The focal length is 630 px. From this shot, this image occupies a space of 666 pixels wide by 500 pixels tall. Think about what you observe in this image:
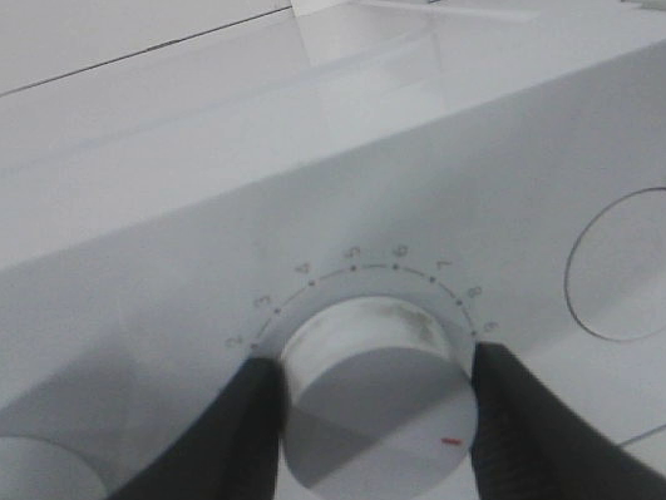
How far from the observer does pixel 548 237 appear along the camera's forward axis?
0.406ft

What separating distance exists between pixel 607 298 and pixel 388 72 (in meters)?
0.08

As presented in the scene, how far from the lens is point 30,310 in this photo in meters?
0.11

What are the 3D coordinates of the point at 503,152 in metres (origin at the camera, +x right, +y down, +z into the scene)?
(0.032, -0.018, 0.116)

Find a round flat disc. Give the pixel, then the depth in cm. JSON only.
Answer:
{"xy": [642, 265], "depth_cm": 13.1}

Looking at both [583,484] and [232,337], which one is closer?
[583,484]

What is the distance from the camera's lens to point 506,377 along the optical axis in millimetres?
102

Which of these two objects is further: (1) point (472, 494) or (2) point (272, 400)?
(1) point (472, 494)

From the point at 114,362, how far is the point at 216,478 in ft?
0.15

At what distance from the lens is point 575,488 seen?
0.07m

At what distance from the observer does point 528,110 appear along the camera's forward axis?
0.376ft

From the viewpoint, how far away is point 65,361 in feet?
0.38

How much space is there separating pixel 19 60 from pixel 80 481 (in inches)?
29.35

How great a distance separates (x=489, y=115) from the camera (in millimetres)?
113

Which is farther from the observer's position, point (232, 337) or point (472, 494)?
point (472, 494)

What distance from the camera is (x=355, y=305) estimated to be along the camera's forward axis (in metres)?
0.12

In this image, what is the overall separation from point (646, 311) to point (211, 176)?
0.317 ft

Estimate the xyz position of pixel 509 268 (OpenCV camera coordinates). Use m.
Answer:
(0.035, 0.004, 0.125)
